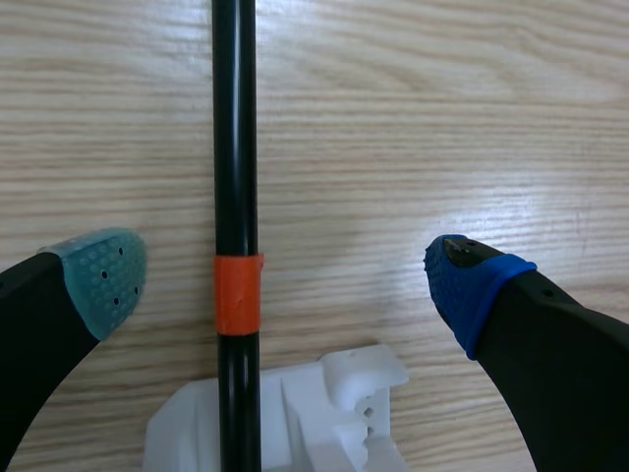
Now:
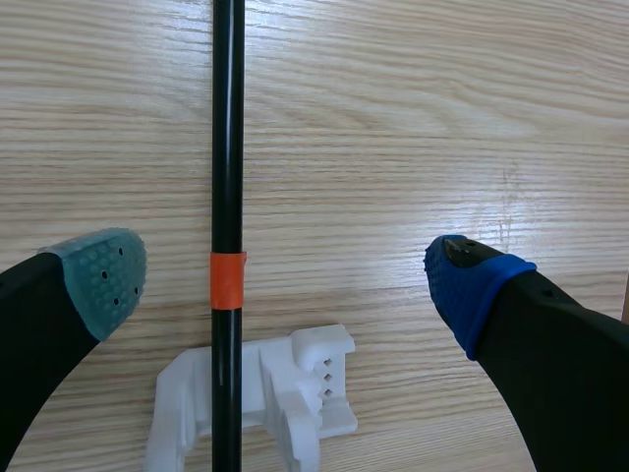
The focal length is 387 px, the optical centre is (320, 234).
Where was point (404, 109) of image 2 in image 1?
[460, 66]
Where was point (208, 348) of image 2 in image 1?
[214, 380]
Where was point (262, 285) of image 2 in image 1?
[284, 297]
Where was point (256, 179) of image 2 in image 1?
[273, 158]
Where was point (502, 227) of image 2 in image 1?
[579, 216]
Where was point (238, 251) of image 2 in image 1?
[252, 253]
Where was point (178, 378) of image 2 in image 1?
[175, 423]
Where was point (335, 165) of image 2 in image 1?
[374, 139]
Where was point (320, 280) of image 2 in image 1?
[357, 288]
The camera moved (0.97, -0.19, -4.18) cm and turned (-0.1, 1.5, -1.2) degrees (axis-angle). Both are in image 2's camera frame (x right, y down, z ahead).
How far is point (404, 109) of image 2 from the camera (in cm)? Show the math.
In image 1: (460, 66)
Lens distortion: small
Corrected for the turn = (460, 66) rotated by (0.1, -1.5, 1.2) degrees = (452, 70)
Parallax in x = 452 - 404 = 48 px
Pixels from centre = 452 - 320 = 132 px
Depth = (focal length * move right - pixels from centre * move ahead) / parallax = (387 * 0.97 - 132 * (-4.18)) / 48 = (375.39 - (-551.76)) / 48 = 927.15 / 48 = 19.3 cm
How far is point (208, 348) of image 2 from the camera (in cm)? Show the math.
In image 1: (214, 380)
Lens distortion: small
Corrected for the turn = (214, 380) rotated by (0.1, -1.5, 1.2) degrees = (200, 378)
Parallax in y = 378 - 348 = 30 px
Pixels from centre = 378 - 234 = 144 px
Depth = (focal length * move down - pixels from centre * move ahead) / parallax = (387 * (-0.19) - 144 * (-4.18)) / 30 = (-73.53 - (-601.92)) / 30 = 528.39 / 30 = 17.6 cm
